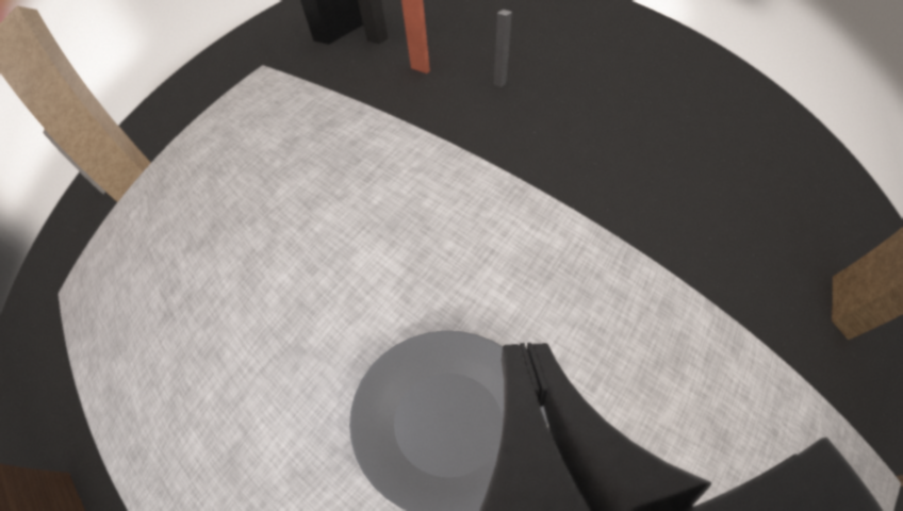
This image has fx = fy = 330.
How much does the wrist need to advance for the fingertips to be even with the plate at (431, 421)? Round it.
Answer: 15 cm
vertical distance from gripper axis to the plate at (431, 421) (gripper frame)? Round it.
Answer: 20 cm down
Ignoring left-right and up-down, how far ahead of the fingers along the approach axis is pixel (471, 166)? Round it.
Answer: 38 cm
